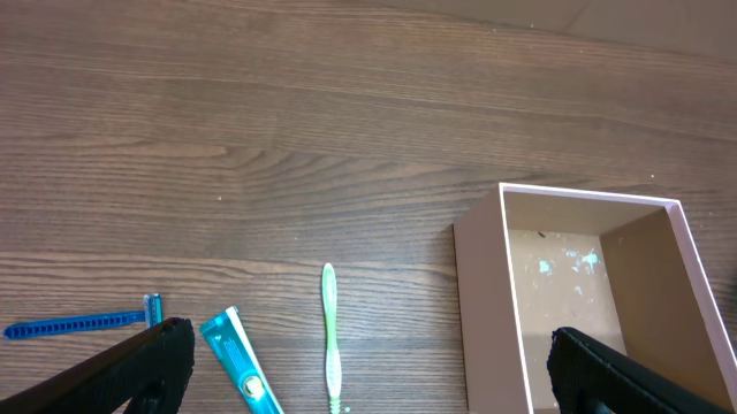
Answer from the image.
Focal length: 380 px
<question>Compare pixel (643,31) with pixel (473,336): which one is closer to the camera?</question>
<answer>Pixel (473,336)</answer>
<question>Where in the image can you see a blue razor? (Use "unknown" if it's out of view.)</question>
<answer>(80,326)</answer>
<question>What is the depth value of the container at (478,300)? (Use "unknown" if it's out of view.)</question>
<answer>336 mm</answer>
